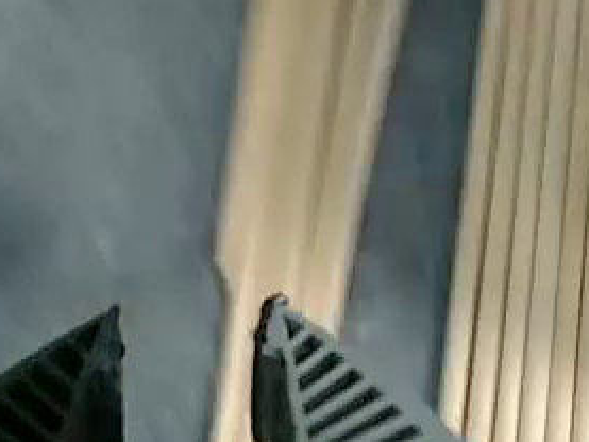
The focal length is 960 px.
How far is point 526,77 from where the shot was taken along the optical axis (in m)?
0.253

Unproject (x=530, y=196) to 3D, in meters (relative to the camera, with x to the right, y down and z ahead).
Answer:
(0.057, -0.006, 0.244)

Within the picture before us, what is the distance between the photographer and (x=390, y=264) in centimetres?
24.6

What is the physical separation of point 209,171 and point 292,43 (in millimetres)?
42

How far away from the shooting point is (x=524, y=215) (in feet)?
0.800

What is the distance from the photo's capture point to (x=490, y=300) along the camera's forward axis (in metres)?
0.240

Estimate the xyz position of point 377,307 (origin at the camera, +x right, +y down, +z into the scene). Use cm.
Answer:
(2.0, 2.1, 24.4)

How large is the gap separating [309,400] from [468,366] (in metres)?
0.138

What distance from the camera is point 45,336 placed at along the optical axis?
0.253m

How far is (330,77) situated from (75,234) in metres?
0.082

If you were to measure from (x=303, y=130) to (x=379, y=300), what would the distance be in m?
0.049

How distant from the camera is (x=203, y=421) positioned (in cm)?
24.3

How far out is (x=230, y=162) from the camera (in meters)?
0.259

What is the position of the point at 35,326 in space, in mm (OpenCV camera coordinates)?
(-70, 29, 255)

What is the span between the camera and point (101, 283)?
0.255 m

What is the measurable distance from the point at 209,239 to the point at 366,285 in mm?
43

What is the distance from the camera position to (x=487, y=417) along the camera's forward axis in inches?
9.21

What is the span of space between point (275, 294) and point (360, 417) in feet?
0.464
